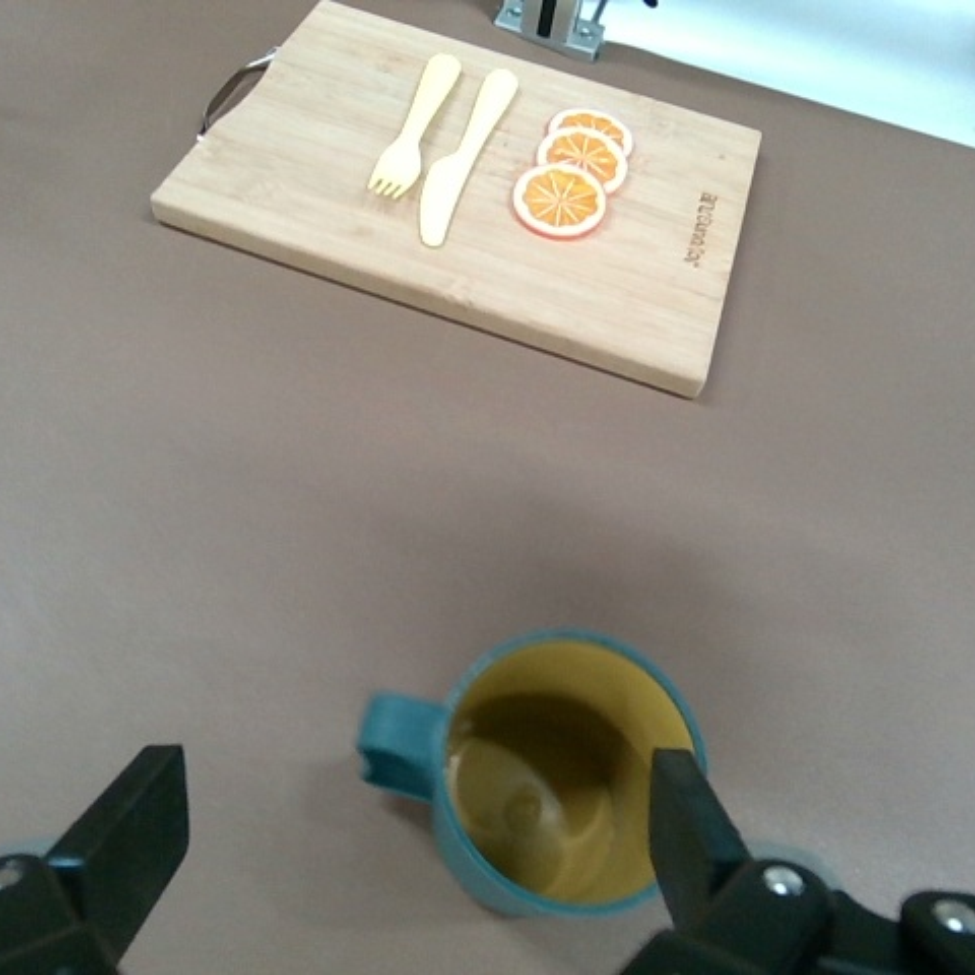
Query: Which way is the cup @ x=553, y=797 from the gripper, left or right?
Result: right
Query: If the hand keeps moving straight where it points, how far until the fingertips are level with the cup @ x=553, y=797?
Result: 5.5 inches
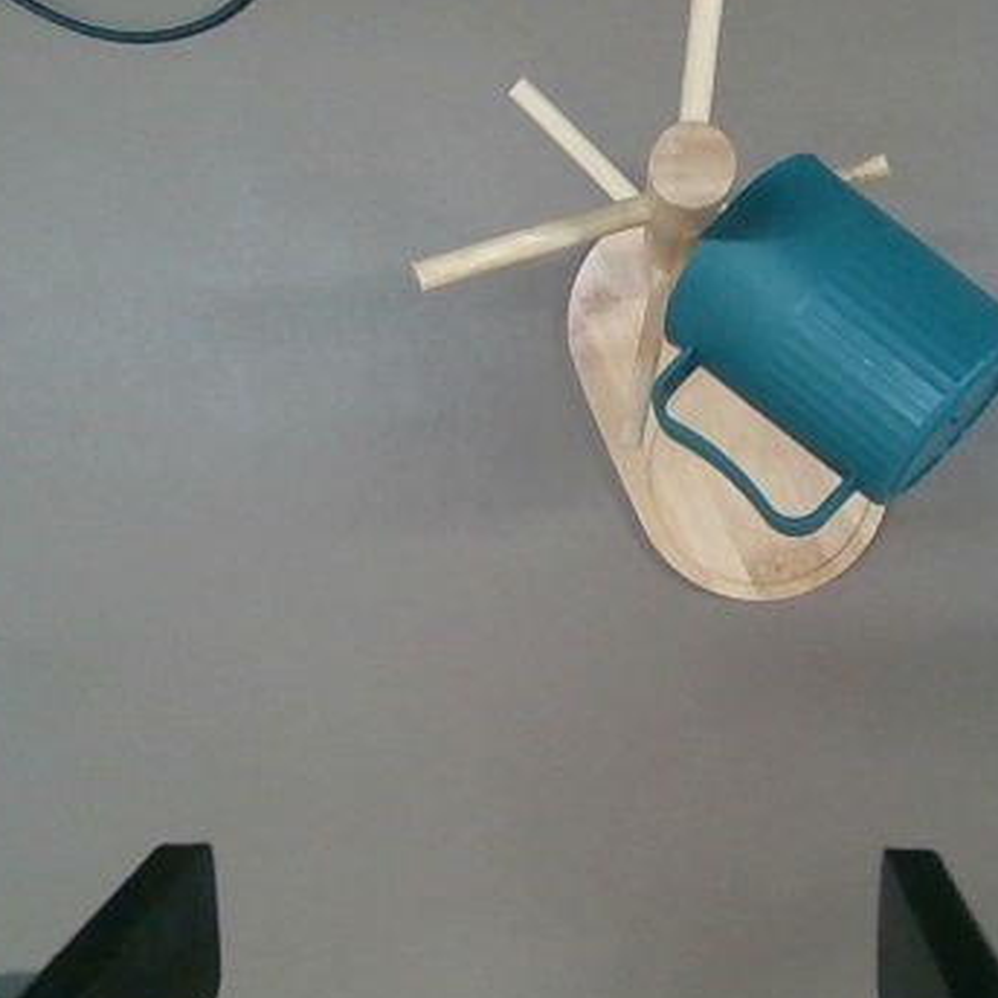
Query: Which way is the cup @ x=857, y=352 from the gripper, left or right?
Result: right
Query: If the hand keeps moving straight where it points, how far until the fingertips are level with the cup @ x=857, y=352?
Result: 7.5 inches
